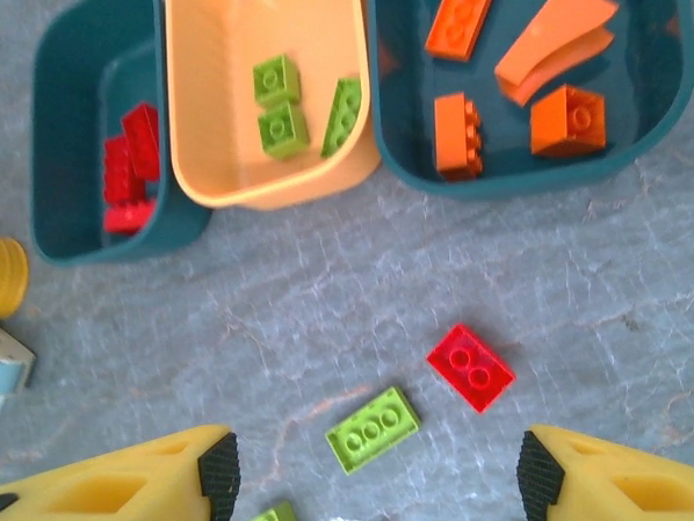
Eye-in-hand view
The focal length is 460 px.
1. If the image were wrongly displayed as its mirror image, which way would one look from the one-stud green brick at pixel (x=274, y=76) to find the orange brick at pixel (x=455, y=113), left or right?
left
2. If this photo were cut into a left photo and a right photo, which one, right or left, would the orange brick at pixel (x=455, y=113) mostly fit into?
right
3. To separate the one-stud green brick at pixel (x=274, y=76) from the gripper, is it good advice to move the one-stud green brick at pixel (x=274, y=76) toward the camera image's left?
yes
